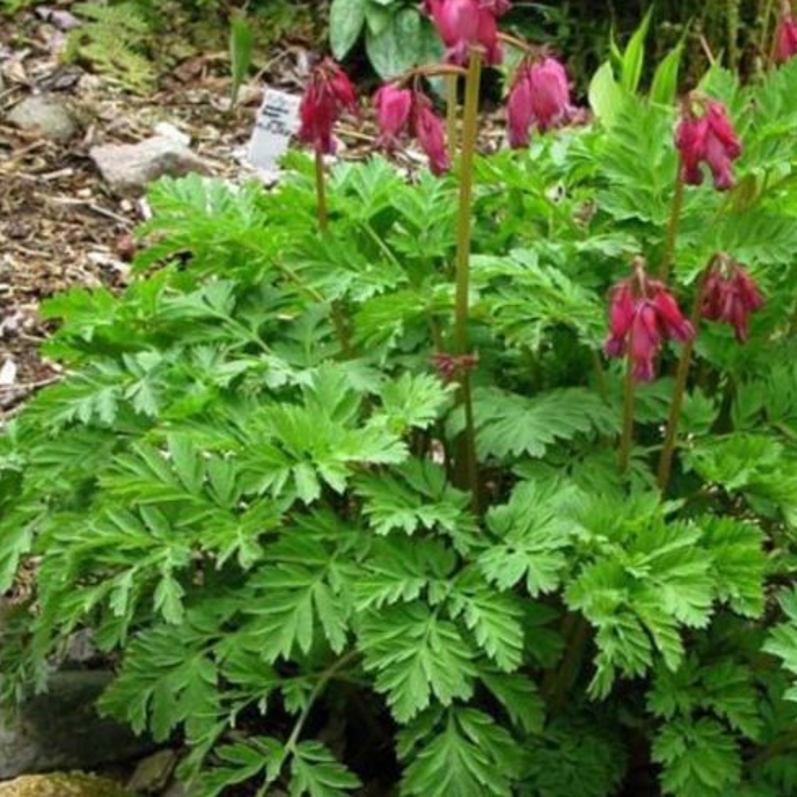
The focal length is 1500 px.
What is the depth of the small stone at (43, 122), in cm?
478.5
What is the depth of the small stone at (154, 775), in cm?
263.1
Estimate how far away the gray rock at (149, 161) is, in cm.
457.8
